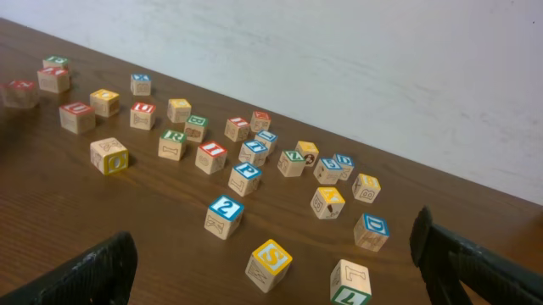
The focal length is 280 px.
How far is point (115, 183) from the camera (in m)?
0.32
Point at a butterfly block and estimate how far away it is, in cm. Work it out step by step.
Location: (327, 202)
Opposite edges: (310, 203), (344, 203)
Apparent span = 344 - 310 = 34 px
Actual span ~ 4.4 cm
Distance = focal length * actual span / apparent span = 280 * 4.4 / 34 = 36.2 cm
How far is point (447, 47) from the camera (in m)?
0.50
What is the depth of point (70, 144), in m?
0.35
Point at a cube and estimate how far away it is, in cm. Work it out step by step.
Location: (108, 151)
Opposite edges: (91, 160), (128, 151)
Apparent span = sqrt((128 - 91)**2 + (160 - 151)**2) = 38 px
Actual span ~ 4.3 cm
Distance = focal length * actual span / apparent span = 280 * 4.3 / 38 = 31.7 cm
